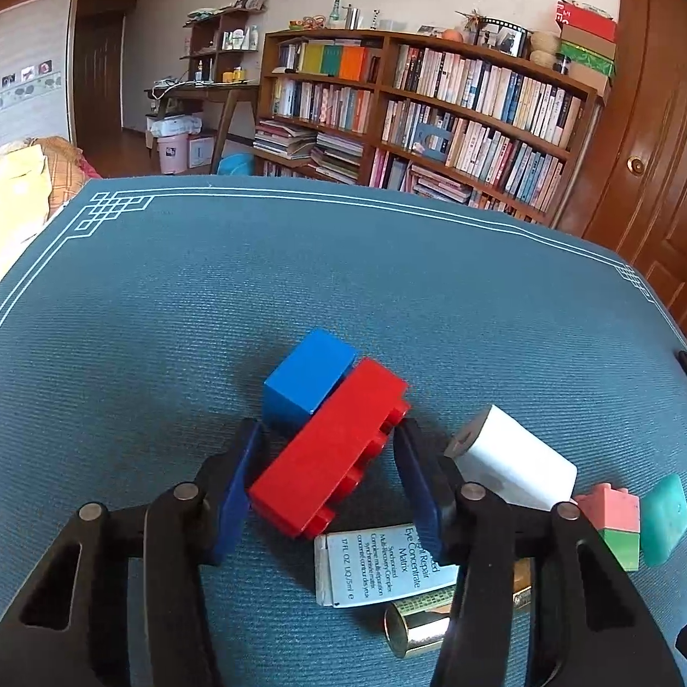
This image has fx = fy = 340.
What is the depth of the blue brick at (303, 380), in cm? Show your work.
Actual span ≈ 1.9 cm
Edge pixels: (281, 362), (325, 398)
Apparent span = √((325 - 281)² + (398 - 362)²) = 57 px
Distance = focal length · actual span / apparent span = 340 · 1.9 / 57 = 11.3 cm
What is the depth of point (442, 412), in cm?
14.9
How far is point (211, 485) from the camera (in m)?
0.076
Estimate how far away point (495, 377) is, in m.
0.170
